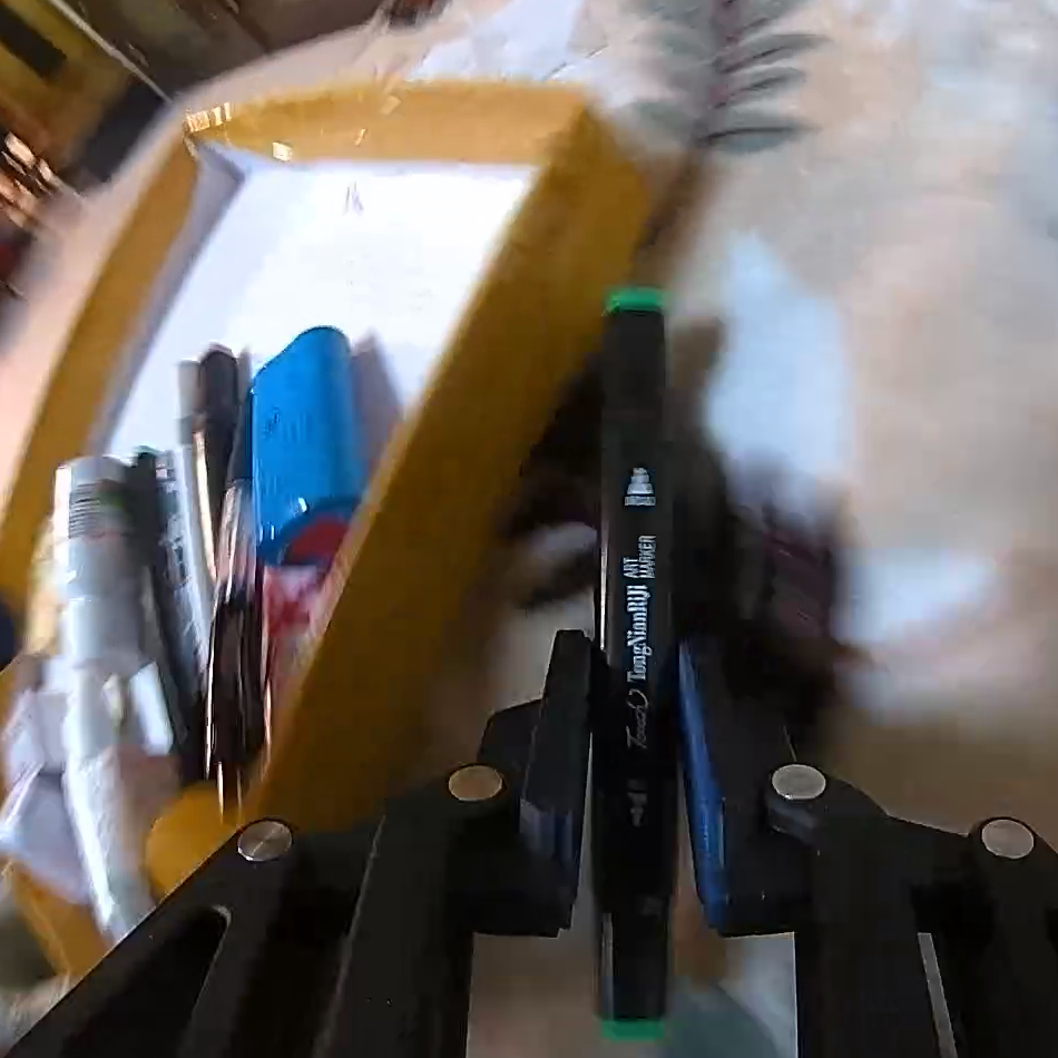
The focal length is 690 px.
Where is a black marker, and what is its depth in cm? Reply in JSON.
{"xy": [634, 721], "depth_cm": 10.9}
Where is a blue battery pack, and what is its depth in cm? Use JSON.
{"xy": [312, 470], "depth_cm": 16.4}
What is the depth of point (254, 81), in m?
1.476
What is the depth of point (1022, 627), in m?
0.119
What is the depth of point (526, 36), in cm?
22.2
